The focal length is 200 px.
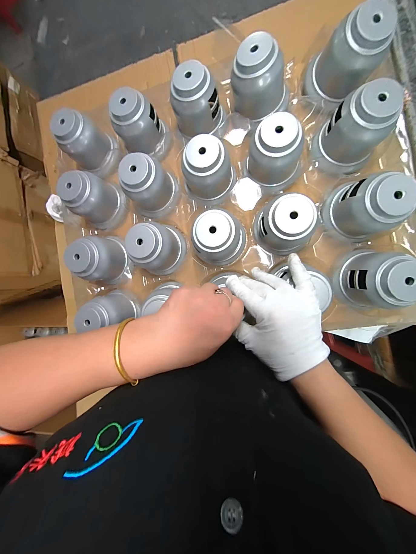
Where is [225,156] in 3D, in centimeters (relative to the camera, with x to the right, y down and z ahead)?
(2.5, -17.0, 27.6)

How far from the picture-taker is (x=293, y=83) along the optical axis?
319 mm

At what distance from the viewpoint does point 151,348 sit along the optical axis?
0.592 ft

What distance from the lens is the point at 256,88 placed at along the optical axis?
282mm

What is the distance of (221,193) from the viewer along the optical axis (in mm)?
333

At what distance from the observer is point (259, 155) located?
278 mm

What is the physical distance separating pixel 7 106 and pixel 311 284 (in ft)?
4.902

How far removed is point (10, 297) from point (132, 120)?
1341 mm

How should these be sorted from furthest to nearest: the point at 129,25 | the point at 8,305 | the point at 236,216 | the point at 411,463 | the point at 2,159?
the point at 8,305 > the point at 2,159 > the point at 129,25 > the point at 236,216 > the point at 411,463

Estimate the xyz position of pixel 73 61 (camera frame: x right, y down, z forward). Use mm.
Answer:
(-369, -591, 535)

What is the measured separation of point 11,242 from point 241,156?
0.895m

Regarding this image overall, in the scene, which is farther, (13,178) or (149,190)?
(13,178)

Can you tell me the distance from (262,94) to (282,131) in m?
0.090

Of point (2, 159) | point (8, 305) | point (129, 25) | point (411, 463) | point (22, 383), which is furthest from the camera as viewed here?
point (8, 305)

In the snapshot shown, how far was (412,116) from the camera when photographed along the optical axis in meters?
0.371

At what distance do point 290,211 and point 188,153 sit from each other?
159mm

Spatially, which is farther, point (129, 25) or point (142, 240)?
point (129, 25)

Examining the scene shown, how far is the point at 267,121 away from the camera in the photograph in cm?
25.4

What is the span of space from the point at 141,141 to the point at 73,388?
37.2 centimetres

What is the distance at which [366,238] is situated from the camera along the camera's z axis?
0.990ft

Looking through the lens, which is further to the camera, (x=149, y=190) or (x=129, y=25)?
(x=129, y=25)

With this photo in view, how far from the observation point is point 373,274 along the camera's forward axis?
0.797ft

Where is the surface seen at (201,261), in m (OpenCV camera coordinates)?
(-0.012, -0.028, 0.347)
